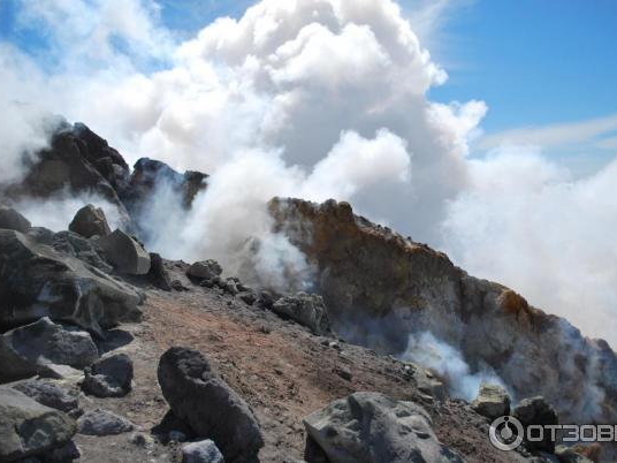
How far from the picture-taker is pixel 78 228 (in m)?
14.3

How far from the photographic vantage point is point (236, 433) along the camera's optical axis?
627 cm

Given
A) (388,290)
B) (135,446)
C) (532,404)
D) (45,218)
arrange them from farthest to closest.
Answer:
(388,290) > (45,218) > (532,404) > (135,446)

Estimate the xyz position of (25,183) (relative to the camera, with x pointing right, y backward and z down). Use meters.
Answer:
(-10.73, -23.90, -1.81)

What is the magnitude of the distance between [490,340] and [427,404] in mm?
20980

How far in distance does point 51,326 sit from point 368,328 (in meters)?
21.6

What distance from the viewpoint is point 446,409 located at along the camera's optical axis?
11379mm

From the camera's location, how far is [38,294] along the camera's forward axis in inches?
319

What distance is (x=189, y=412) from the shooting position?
644 centimetres

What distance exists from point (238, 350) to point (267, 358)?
1.58ft

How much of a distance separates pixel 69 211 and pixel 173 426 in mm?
18921

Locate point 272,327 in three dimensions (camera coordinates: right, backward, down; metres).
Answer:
(-0.75, -12.96, 1.99)

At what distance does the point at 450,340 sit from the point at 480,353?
1.96 meters

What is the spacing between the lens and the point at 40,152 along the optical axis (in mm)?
24948

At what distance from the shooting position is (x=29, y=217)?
22.0 m

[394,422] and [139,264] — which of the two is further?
[139,264]

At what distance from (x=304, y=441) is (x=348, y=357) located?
16.6 feet

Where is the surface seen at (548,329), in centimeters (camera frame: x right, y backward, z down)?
(1215, -3157, 498)

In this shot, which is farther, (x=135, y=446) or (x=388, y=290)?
(x=388, y=290)

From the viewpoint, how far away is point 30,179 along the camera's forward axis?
2414cm

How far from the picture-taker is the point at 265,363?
9.73 m

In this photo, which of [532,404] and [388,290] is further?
[388,290]

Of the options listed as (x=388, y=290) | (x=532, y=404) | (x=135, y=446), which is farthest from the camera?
(x=388, y=290)
